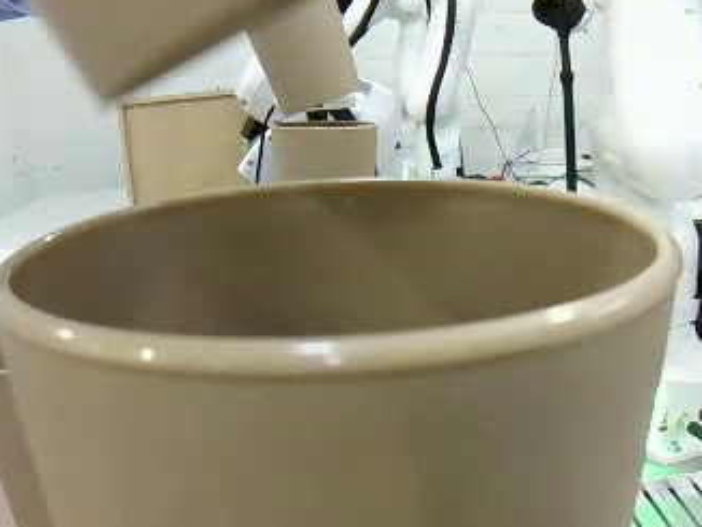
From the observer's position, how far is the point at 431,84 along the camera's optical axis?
1800mm

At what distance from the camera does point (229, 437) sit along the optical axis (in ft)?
0.19

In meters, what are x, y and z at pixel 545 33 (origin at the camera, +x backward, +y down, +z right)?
(-3.000, -0.931, 0.789)

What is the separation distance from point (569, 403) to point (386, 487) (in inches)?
0.67

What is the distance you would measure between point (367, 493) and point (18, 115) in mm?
3516

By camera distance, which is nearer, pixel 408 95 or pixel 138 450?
pixel 138 450

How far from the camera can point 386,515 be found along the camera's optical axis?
0.06 m

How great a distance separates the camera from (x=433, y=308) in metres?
0.12

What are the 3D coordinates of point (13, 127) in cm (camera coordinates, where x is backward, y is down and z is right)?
(-314.0, -61.7, -144.1)

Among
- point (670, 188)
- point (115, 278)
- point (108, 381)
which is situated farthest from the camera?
point (670, 188)

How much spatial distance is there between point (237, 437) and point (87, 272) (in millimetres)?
52

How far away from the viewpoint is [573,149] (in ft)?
6.83

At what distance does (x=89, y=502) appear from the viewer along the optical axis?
6.7 cm

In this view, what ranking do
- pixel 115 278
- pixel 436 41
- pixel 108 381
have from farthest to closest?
pixel 436 41
pixel 115 278
pixel 108 381

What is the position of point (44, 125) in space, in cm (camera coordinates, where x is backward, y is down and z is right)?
(-325.2, -63.6, -134.3)

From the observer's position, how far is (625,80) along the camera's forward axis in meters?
0.73

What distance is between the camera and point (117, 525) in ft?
0.22

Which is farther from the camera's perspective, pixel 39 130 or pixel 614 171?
pixel 39 130

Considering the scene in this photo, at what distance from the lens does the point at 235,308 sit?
0.401 ft

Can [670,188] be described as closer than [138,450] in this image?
No

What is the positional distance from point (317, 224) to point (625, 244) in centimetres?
4.9

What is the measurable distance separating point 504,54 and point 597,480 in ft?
10.24

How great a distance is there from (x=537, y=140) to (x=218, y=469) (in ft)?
9.46
